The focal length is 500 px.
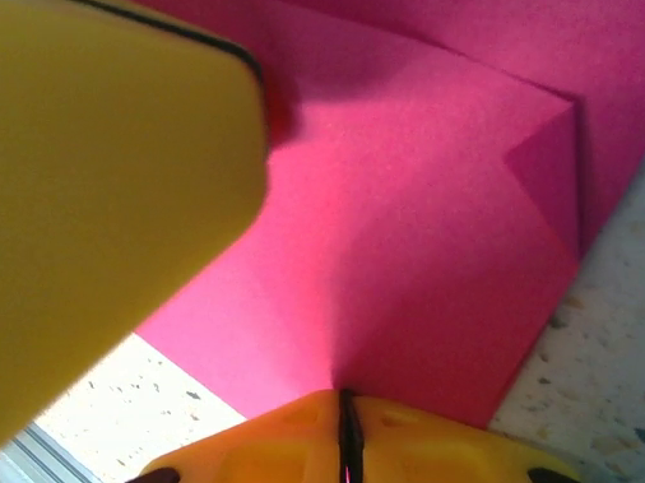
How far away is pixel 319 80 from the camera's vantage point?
0.066 meters

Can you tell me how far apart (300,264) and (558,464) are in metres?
0.047

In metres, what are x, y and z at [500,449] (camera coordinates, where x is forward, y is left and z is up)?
(0.067, -0.024, -0.028)

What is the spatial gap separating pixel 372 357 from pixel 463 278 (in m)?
0.024

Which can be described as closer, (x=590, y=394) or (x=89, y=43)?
(x=89, y=43)

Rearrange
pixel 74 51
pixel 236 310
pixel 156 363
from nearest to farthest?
1. pixel 74 51
2. pixel 236 310
3. pixel 156 363

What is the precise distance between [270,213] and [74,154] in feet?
0.168

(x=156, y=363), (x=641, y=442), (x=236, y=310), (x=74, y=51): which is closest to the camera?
(x=74, y=51)

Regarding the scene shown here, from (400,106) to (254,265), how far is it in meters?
0.044

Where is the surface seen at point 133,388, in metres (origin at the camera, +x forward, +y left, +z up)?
(0.154, 0.057, -0.044)

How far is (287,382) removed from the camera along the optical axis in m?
0.100

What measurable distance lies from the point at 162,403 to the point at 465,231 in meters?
0.115

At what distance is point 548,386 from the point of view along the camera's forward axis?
65mm

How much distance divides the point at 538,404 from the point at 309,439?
3.2 centimetres

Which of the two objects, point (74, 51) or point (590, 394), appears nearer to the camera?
point (74, 51)

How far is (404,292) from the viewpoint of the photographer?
7.2 cm

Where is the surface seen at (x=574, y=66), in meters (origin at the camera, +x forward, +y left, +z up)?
(0.047, -0.024, 0.017)

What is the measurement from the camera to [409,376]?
0.078 meters

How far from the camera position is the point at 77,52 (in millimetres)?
31

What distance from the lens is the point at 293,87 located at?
6.9 cm

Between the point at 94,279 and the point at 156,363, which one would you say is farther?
the point at 156,363

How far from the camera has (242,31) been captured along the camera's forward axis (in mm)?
70

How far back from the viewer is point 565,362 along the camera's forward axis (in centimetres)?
6.2
